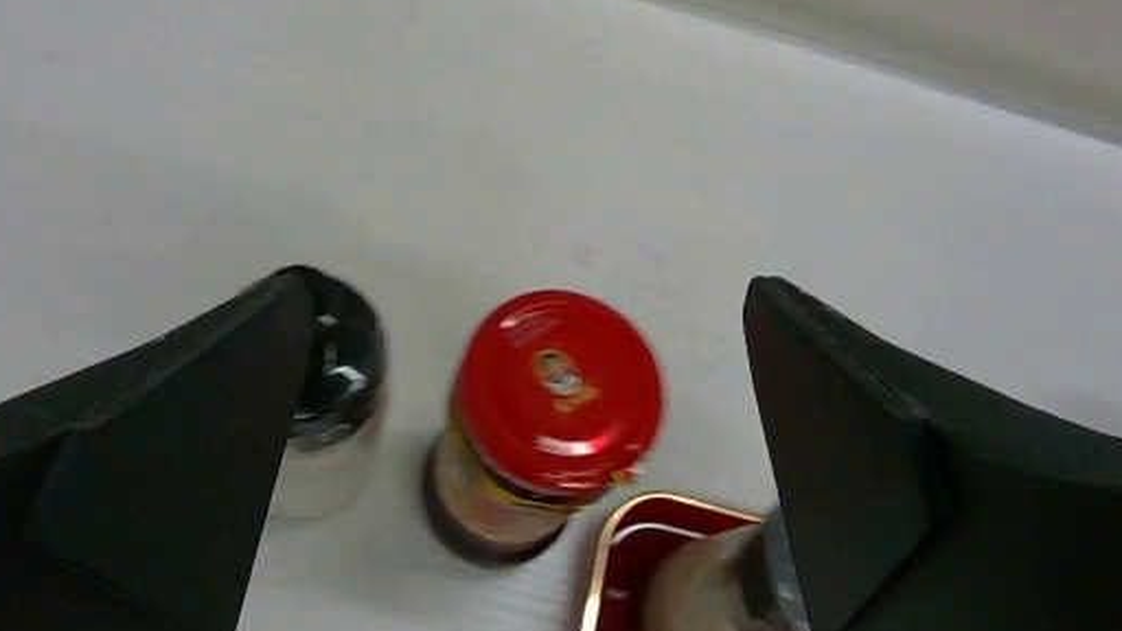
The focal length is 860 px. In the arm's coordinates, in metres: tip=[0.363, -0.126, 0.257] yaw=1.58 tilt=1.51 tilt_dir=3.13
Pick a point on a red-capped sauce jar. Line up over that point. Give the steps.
Red-capped sauce jar: pixel (559, 388)
Where the gripper would land: (381, 592)
Gap right in the image ≈ 0.036 m
Gap up in the image ≈ 0.034 m
Image right, in the arm's axes = (cos(yaw), sin(yaw)) = (cos(1.58), sin(1.58)) = (-0.009, 1.000)
Image up, in the arm's axes = (-sin(yaw), cos(yaw)) = (-1.000, -0.009)
Move = gap right · image right + gap up · image up = 0.036 · (-0.009, 1.000) + 0.034 · (-1.000, -0.009) = (-0.034, 0.036) m
Target = tip + move = (0.363, -0.126) + (-0.034, 0.036) = (0.329, -0.090) m
Length of the move = √((-0.034)² + 0.036²) = 0.050 m
Lined up to begin with (within 0.02 m)? 0.050 ≥ 0.02, so no
